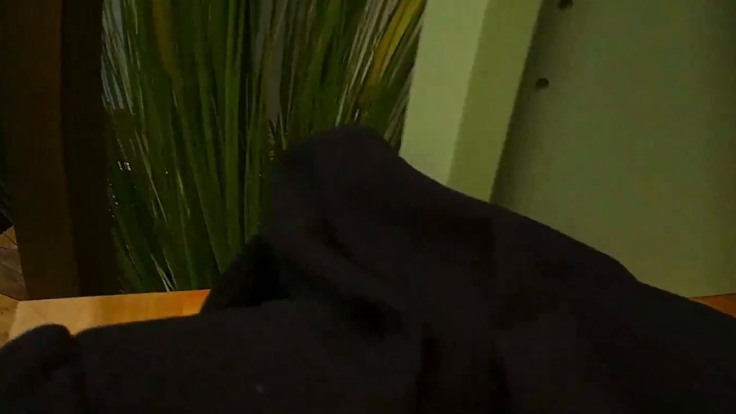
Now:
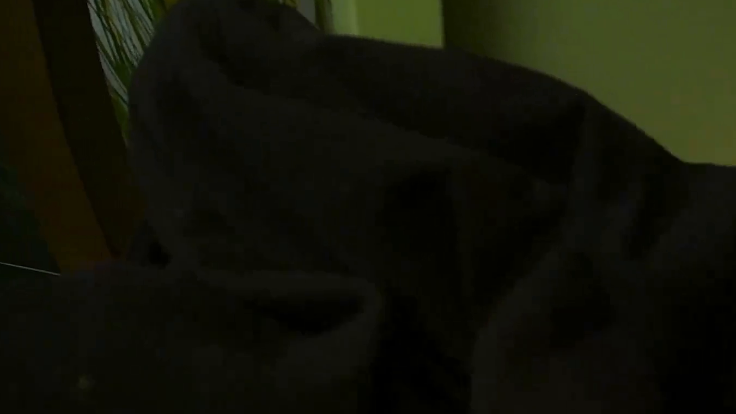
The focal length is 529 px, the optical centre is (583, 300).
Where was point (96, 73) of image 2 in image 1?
[100, 90]
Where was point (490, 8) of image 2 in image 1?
[505, 171]
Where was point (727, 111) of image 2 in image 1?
[638, 245]
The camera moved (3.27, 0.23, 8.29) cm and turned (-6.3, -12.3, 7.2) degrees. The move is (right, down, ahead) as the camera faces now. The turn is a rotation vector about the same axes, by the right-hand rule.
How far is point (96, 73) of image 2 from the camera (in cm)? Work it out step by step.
In image 1: (100, 90)
Lens distortion: too large to triangulate
Depth by eye ≈ 30.1 cm
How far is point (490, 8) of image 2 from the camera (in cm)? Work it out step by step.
In image 1: (505, 171)
Lens distortion: too large to triangulate
Depth by eye ≈ 14.5 cm
